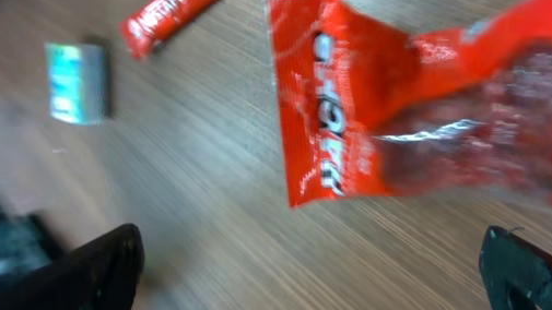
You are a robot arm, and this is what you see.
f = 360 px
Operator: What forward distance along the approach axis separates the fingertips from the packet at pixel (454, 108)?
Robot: ~7.8 cm.
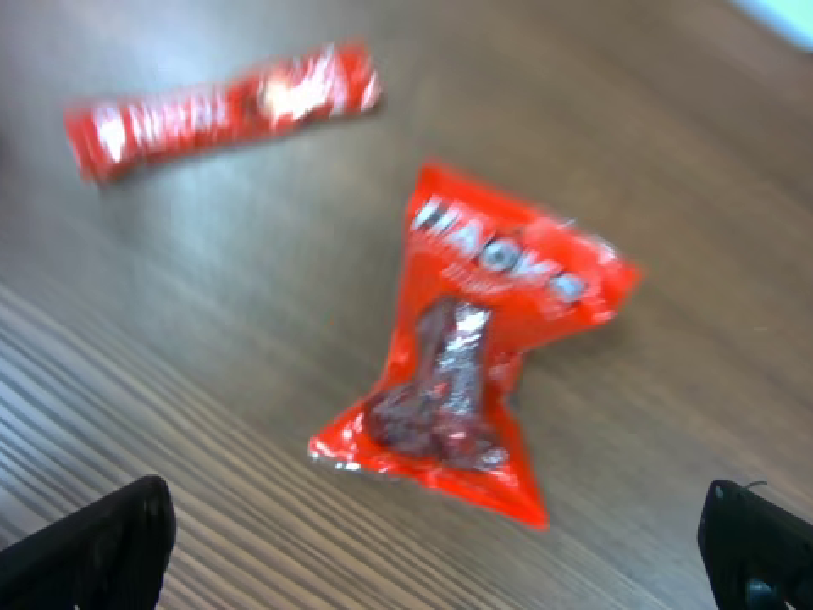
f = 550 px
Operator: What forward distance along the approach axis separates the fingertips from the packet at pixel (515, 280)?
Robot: ~15.9 cm.
